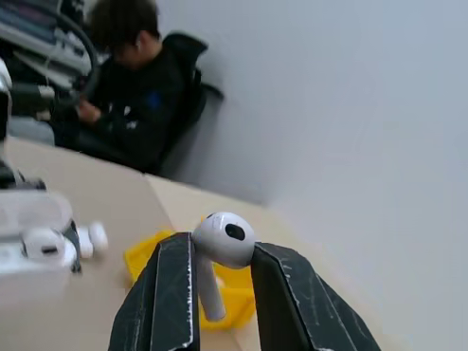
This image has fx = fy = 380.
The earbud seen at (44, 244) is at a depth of 0.164 m.
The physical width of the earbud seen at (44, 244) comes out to 0.017 m.
